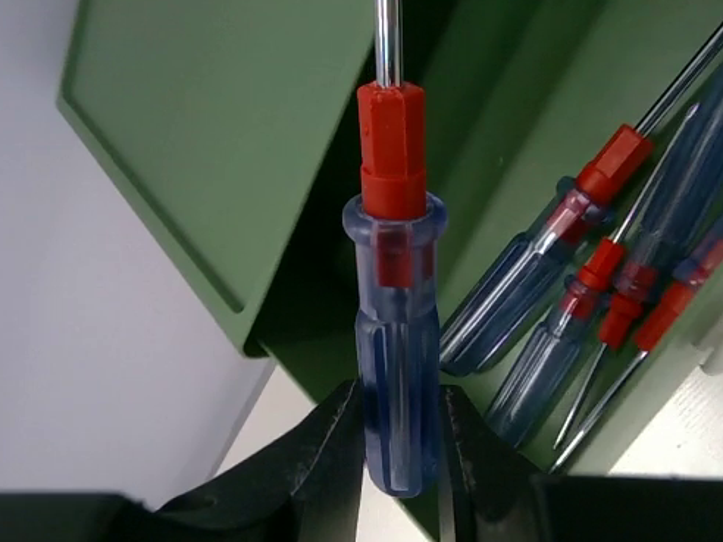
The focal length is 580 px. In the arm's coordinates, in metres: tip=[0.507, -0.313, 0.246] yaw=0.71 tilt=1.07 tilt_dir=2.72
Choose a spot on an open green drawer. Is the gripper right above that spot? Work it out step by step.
Open green drawer: at (516, 87)
Spot straight below the gripper: (414, 394)
Error right in the picture ≈ 0.001 m
Error up in the picture ≈ 0.105 m
Picture right, in the arm's axes = (cos(yaw), sin(yaw)) = (cos(0.71), sin(0.71)) = (0.758, 0.652)
Picture up, in the arm's axes = (-sin(yaw), cos(yaw)) = (-0.652, 0.758)
Move = error right × picture right + error up × picture up = 0.001 × (0.758, 0.652) + 0.105 × (-0.652, 0.758) = (-0.068, 0.080) m
Target = tip + move = (0.507, -0.313) + (-0.068, 0.080) = (0.439, -0.233) m
Distance to move = √((-0.068)² + 0.080²) = 0.105 m
Lined up (within 0.02 m)? 0.105 ≥ 0.02, so no
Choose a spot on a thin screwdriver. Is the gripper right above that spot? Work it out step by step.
Thin screwdriver: at (394, 307)
Spot straight below the gripper: (414, 394)
Error right in the picture ≈ 0.019 m (measured parallel to the ground, though from here the point appears left of the landing spot)
Error up in the picture ≈ 0.021 m
Picture right, in the arm's axes = (cos(yaw), sin(yaw)) = (cos(0.71), sin(0.71)) = (0.758, 0.652)
Picture up, in the arm's axes = (-sin(yaw), cos(yaw)) = (-0.652, 0.758)
Move = error right × picture right + error up × picture up = 0.019 × (0.758, 0.652) + 0.021 × (-0.652, 0.758) = (0.001, 0.028) m
Target = tip + move = (0.507, -0.313) + (0.001, 0.028) = (0.508, -0.285) m
Distance to move = √(0.001² + 0.028²) = 0.028 m
Lined up (within 0.02 m)? 0.028 ≥ 0.02, so no
